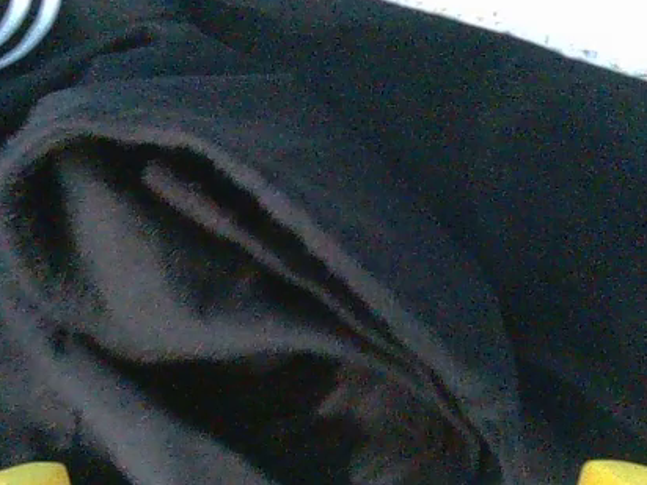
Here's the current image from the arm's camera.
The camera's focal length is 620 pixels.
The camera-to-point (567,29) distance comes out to eighteen centimetres.
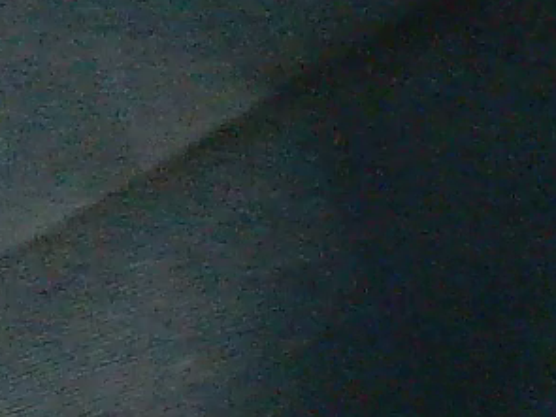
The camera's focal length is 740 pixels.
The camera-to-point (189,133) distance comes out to eleven centimetres.
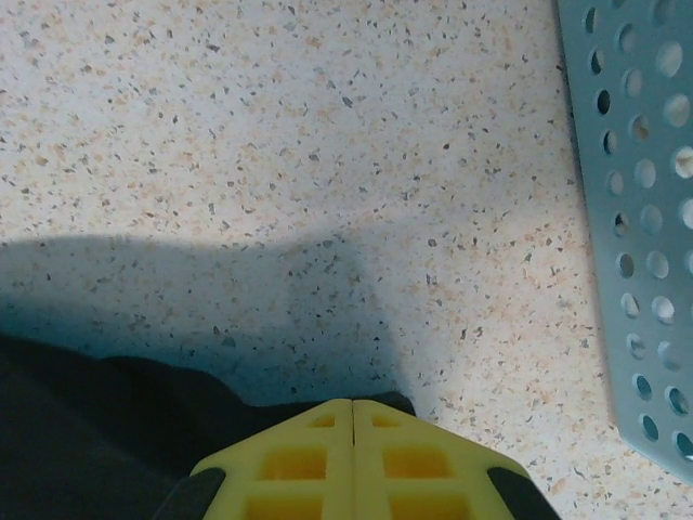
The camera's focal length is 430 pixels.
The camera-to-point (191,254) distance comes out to seventeen centimetres.
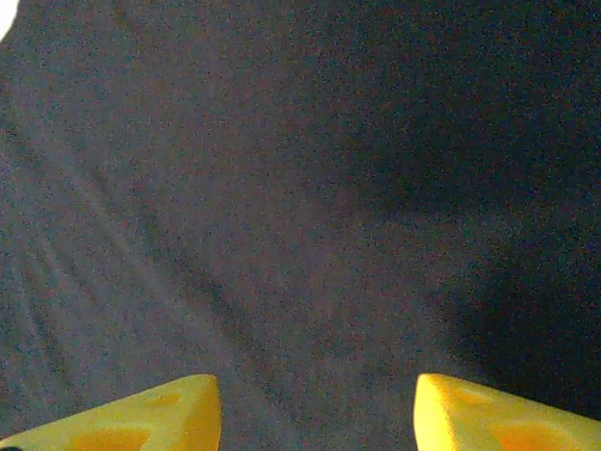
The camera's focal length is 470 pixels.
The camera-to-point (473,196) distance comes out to ten centimetres.
